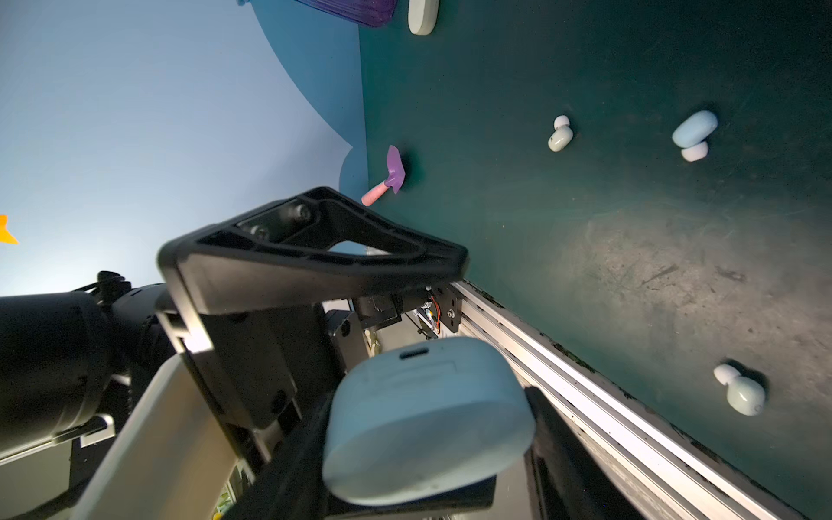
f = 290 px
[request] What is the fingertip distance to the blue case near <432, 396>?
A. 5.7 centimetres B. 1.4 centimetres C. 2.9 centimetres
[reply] C
